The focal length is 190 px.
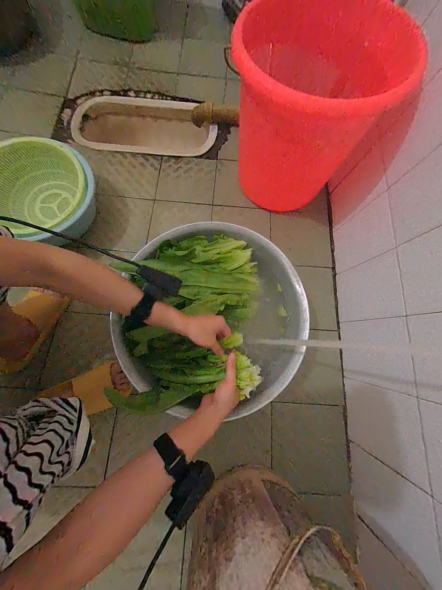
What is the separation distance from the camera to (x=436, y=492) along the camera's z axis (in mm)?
306

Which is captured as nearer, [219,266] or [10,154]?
[219,266]

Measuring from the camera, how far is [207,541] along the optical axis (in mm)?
315

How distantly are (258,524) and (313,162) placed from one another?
2.998ft

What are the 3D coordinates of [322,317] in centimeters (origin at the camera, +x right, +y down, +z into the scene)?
(30.6, 6.7, 56.4)

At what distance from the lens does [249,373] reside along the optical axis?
0.37 m

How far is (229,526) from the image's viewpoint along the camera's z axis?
312mm

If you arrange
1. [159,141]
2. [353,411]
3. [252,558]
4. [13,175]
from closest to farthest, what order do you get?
1. [252,558]
2. [353,411]
3. [13,175]
4. [159,141]

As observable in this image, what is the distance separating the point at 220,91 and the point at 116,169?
2.105 ft

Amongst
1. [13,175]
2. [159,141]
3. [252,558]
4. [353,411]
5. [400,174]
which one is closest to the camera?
[252,558]

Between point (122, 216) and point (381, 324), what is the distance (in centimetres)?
79.7

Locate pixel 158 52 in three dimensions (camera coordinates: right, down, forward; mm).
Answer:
(-237, -911, 706)

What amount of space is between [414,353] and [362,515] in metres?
0.37

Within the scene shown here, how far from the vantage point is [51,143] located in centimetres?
52.4

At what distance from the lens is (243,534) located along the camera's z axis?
0.29m

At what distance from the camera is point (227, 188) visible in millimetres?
672

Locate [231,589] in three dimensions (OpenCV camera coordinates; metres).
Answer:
(0.013, 0.365, 0.233)

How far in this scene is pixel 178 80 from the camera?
81.2 centimetres

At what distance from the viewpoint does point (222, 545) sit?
0.29 meters

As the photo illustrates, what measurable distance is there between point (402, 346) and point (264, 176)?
0.67 m

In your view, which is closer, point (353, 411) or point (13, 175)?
point (353, 411)

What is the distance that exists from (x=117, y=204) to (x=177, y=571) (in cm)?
94.9

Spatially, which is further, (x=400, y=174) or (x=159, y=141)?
(x=159, y=141)
